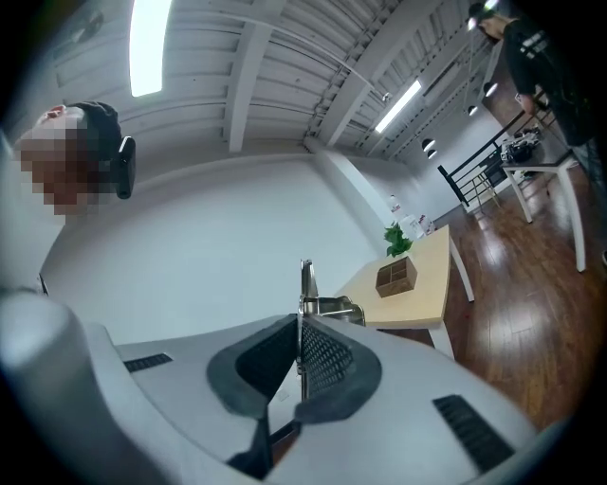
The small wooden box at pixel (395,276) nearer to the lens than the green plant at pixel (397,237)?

yes

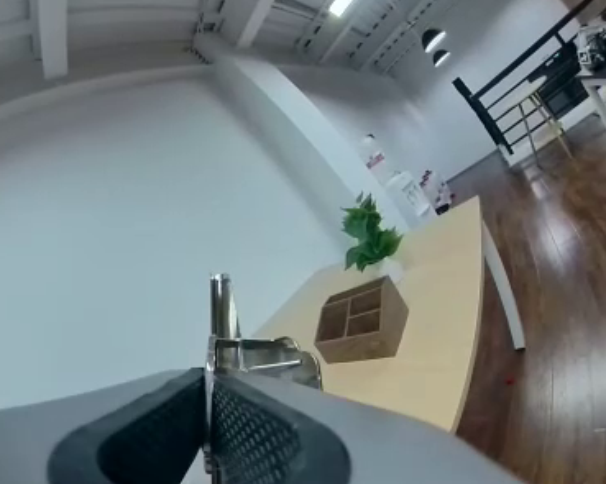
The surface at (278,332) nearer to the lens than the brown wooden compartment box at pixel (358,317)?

no

